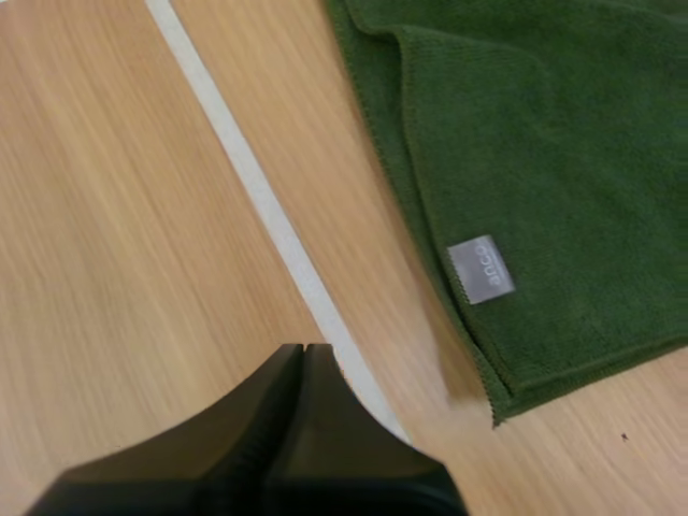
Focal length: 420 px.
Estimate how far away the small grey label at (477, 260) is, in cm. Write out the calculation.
Real span ≈ 3.2 cm
Edge pixels: (468, 239), (493, 298)
Span in the image = sqrt((493 - 468)^2 + (298 - 239)^2) = 64 px
Depth = focal length * real span / span in the image = 420 * 3.2 / 64 = 21.0 cm
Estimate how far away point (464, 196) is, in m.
0.22
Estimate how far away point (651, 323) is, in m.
0.22
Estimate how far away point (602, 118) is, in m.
0.24
